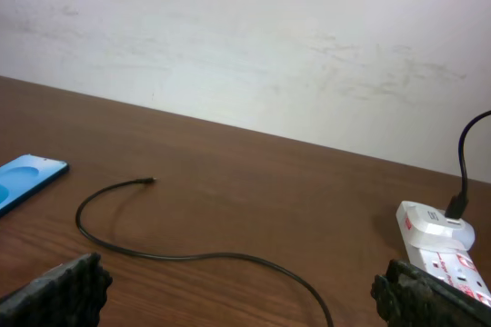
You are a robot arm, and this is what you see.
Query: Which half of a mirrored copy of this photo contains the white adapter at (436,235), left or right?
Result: left
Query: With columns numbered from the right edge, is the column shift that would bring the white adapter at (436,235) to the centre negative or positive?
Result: positive
